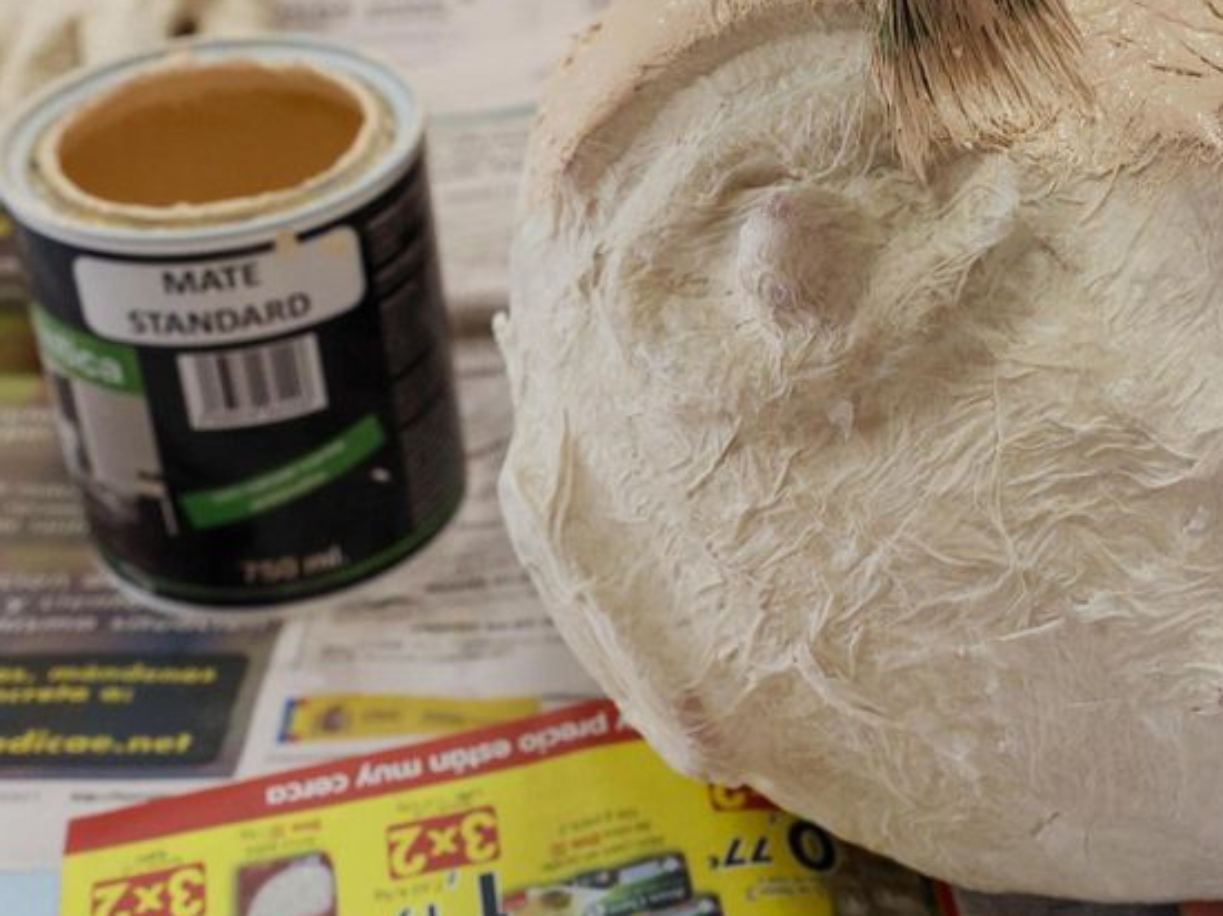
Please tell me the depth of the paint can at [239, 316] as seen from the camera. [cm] Roughly 77.0 centimetres from the viewpoint.
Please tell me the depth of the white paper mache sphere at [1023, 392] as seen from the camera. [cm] Roughly 66.9 centimetres from the viewpoint.
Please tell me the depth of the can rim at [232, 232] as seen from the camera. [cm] Roughly 75.8 centimetres from the viewpoint.
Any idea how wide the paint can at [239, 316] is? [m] My estimate is 0.098 metres.
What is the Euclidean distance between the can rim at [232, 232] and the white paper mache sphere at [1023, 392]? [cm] That's roughly 20.8 centimetres.
